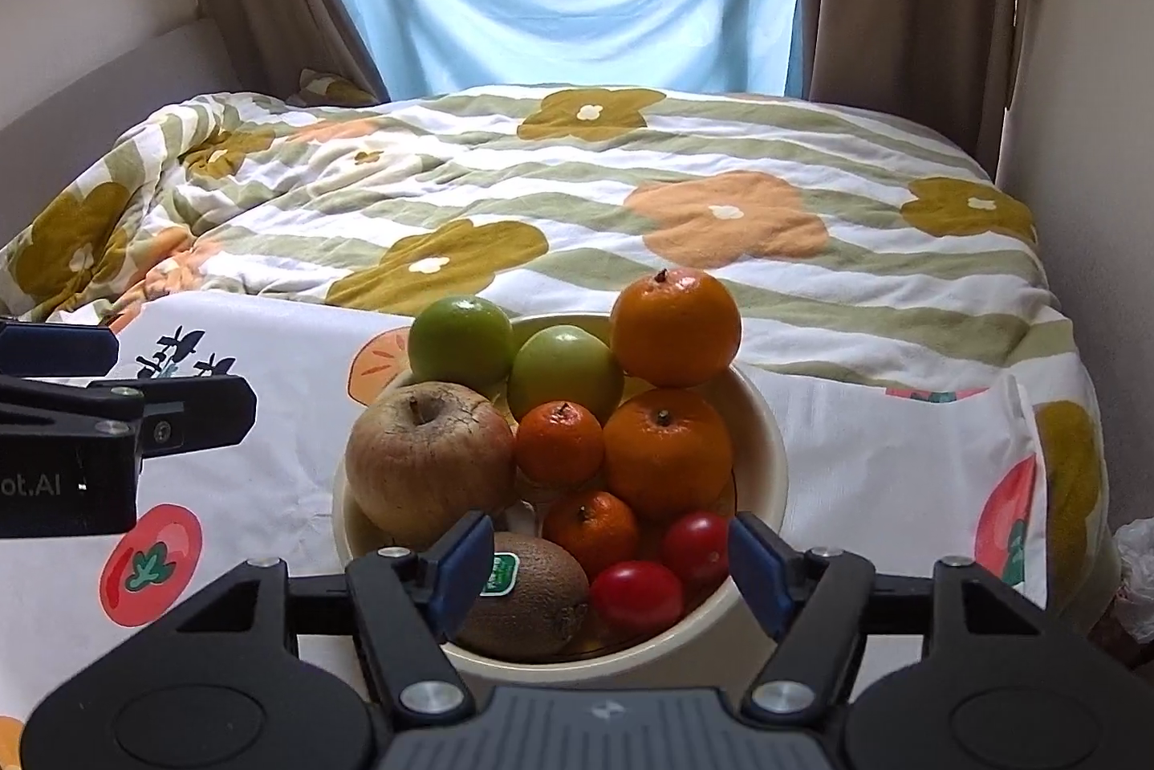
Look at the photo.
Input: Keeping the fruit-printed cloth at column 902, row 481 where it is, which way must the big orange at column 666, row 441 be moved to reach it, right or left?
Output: right
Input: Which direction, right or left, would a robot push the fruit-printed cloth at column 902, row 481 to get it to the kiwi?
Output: left
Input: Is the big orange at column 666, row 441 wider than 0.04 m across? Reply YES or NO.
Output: YES
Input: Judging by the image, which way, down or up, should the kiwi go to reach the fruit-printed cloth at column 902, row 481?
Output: up
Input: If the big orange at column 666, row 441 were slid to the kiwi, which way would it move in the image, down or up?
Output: down
